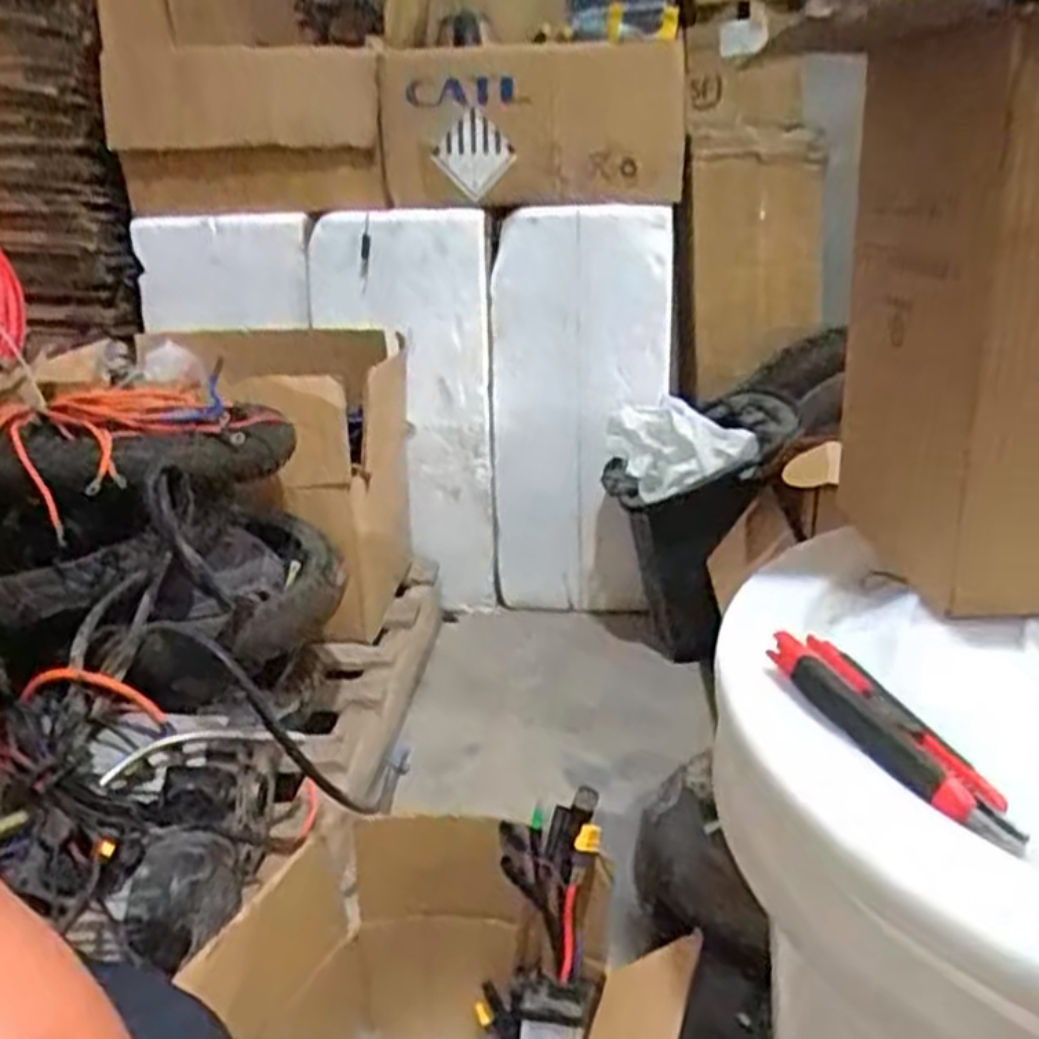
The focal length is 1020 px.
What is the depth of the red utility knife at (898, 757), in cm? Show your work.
Edge pixels: (776, 633), (1024, 855)
True span across the view ≈ 14.1 cm
Span in the image = sqrt((1024 - 776)^2 + (855 - 633)^2) = 333 px
Depth = focal length * true span / span in the image = 1020 * 14.1 / 333 = 43.2 cm
